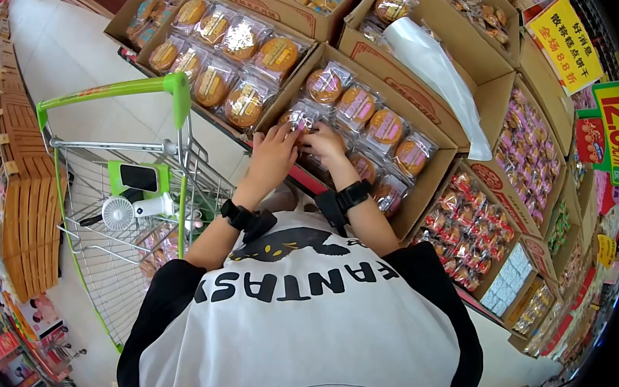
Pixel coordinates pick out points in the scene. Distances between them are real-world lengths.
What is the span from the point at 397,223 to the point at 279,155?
12.96 inches

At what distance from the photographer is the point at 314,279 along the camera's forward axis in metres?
0.233

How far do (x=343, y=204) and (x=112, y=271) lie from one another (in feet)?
2.926

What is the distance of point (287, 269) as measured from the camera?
0.247m

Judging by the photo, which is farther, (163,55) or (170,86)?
(163,55)

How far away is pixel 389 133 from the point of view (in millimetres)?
501

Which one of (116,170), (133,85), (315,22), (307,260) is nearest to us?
(307,260)

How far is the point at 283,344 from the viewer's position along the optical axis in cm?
16.2

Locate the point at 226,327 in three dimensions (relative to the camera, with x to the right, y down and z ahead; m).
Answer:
(-0.068, 0.119, 0.169)

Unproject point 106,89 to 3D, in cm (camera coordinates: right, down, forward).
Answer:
(-38.4, -19.2, 28.2)

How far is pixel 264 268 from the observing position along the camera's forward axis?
24.4cm

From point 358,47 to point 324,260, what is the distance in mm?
376

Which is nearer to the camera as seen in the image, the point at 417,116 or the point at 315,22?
the point at 315,22

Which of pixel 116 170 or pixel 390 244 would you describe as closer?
pixel 390 244

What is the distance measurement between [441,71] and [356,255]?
33.9 centimetres

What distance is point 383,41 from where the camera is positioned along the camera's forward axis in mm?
419

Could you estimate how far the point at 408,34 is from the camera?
38.2 centimetres

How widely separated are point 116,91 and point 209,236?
33.2 centimetres

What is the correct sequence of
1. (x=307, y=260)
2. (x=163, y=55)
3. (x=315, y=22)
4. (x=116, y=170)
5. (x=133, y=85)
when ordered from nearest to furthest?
(x=307, y=260) < (x=133, y=85) < (x=315, y=22) < (x=163, y=55) < (x=116, y=170)

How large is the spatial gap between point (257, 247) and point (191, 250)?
11.4cm

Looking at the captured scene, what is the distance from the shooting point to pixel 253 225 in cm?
39.1

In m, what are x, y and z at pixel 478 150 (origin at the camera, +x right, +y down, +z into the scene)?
(0.263, -0.059, 0.285)

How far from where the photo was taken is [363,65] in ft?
1.392
